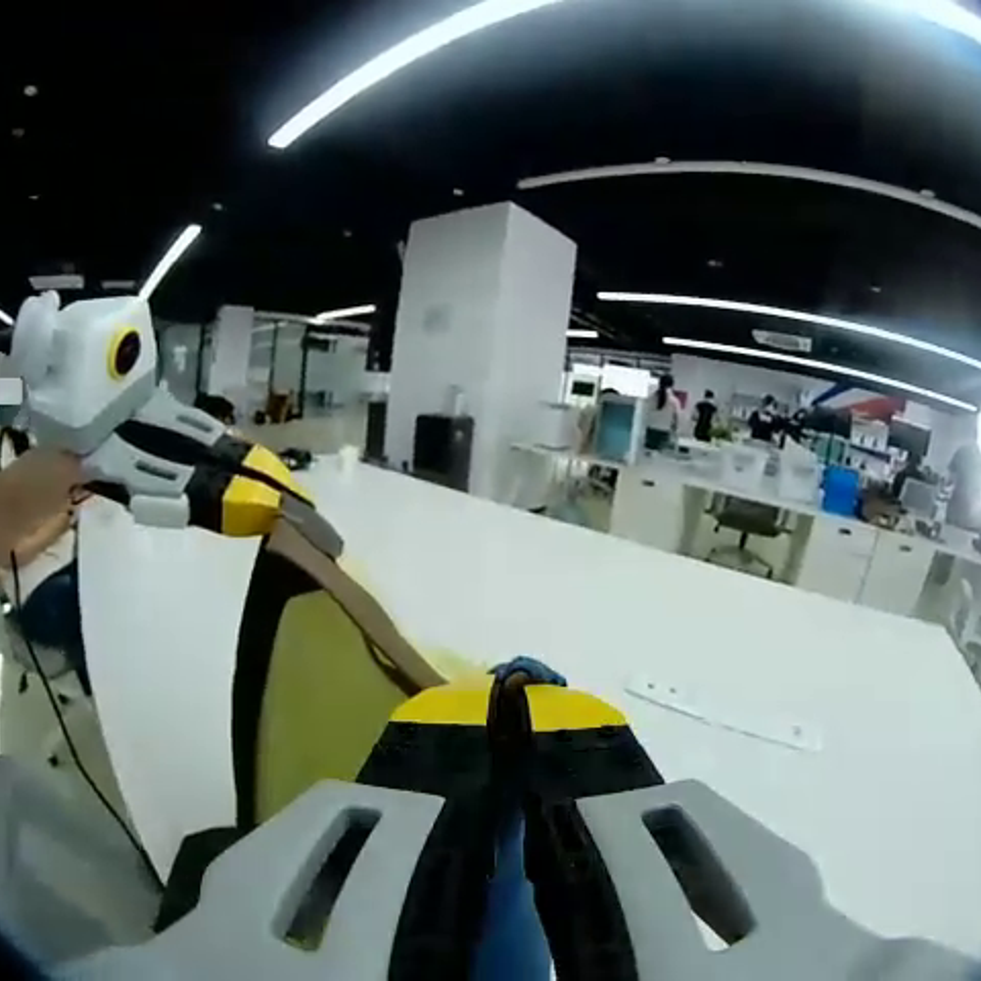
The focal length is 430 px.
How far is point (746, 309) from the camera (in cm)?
415.6
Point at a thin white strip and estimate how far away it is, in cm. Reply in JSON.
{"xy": [785, 172], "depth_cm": 159.4}
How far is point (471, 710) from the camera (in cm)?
8.9
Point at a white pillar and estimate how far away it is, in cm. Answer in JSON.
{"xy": [489, 270], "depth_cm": 276.3}
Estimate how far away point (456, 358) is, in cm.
301.8
